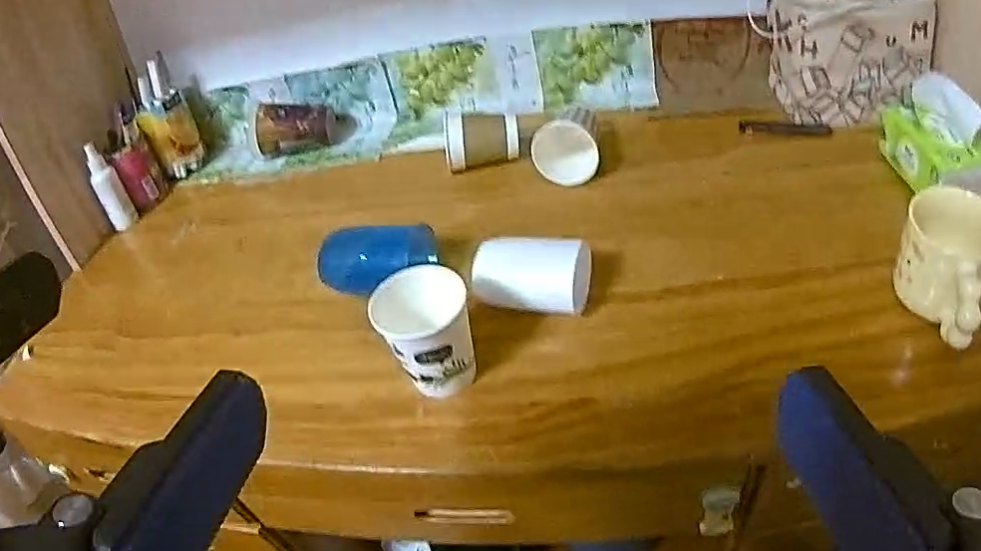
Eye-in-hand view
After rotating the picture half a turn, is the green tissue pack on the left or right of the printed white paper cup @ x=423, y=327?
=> left
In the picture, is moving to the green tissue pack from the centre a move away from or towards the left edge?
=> away from
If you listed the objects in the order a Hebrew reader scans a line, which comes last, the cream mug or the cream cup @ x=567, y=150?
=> the cream cup
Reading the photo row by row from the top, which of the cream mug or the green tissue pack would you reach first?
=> the green tissue pack
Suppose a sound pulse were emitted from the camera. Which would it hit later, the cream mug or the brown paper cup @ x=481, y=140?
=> the brown paper cup
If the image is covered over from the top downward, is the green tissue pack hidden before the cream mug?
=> yes
